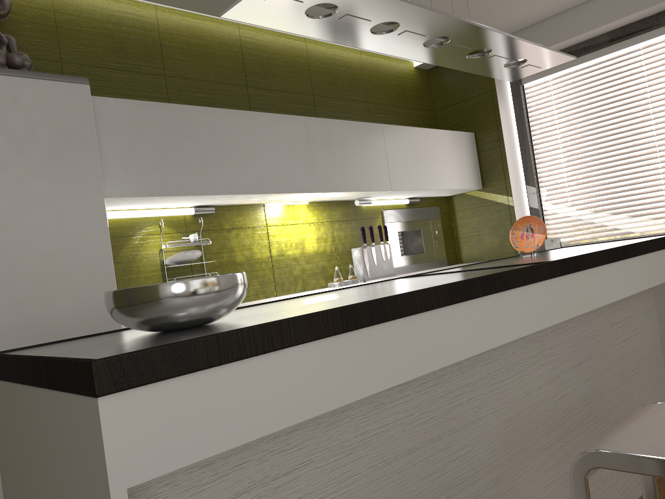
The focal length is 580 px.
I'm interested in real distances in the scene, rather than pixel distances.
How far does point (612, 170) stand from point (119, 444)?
12.6 ft

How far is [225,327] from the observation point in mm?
1150

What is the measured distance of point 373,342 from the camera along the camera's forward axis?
124 centimetres

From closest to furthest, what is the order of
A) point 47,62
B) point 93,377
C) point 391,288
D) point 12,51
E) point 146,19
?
point 93,377 → point 391,288 → point 12,51 → point 47,62 → point 146,19

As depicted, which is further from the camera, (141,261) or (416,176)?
(416,176)

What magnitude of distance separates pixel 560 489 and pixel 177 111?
2.24 m

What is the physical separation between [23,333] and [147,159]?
0.91 metres

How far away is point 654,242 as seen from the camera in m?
2.48

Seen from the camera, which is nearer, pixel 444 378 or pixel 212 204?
pixel 444 378

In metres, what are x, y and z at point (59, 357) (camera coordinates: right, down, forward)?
(-0.46, 0.18, 0.97)

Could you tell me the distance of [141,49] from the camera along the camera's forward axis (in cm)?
294

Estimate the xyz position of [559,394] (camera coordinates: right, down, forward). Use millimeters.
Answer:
(861, 548, 2185)

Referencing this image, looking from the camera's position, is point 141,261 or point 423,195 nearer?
point 141,261

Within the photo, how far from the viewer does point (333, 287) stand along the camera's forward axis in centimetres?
349

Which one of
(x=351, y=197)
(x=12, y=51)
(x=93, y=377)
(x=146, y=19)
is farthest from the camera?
(x=351, y=197)

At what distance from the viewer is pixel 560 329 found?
7.38ft

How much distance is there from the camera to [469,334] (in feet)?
4.86

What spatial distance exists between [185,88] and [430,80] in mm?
2268

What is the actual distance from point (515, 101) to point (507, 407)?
2981mm

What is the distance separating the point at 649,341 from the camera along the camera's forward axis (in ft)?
9.40

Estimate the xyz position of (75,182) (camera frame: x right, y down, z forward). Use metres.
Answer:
(-0.97, -0.25, 2.18)

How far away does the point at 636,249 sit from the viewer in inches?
91.7

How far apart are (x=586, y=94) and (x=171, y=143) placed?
9.43 feet
